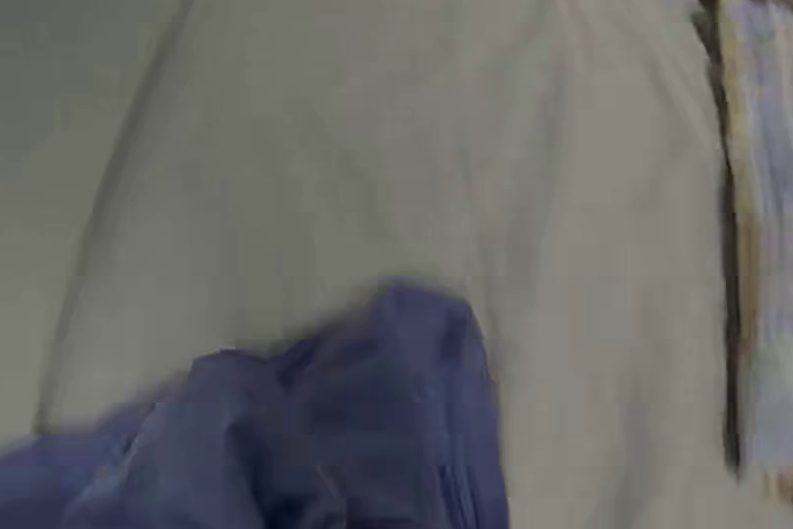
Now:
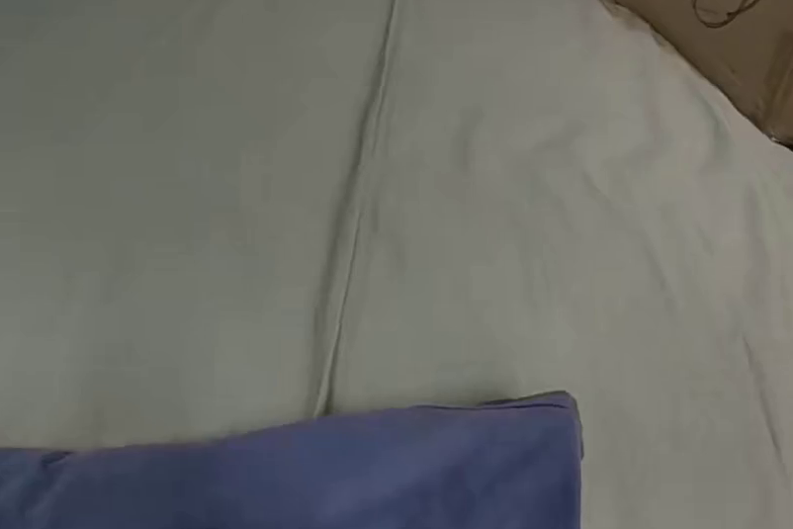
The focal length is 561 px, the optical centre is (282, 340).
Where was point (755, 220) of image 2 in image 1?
[571, 88]
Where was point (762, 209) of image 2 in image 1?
[588, 69]
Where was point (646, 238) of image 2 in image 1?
[395, 166]
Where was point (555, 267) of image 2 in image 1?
[277, 237]
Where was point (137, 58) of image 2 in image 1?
out of view
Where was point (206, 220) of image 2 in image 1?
[15, 275]
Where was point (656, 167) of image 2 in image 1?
[440, 65]
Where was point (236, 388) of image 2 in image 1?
[24, 419]
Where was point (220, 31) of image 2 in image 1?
[53, 58]
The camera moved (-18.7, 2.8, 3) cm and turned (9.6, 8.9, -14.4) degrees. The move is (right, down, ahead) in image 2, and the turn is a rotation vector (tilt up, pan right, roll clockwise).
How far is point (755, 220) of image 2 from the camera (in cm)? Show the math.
In image 1: (571, 88)
Lens distortion: too large to triangulate
Estimated depth ≈ 30.5 cm
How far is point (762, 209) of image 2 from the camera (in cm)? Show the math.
In image 1: (588, 69)
Lens distortion: too large to triangulate
Estimated depth ≈ 31.3 cm
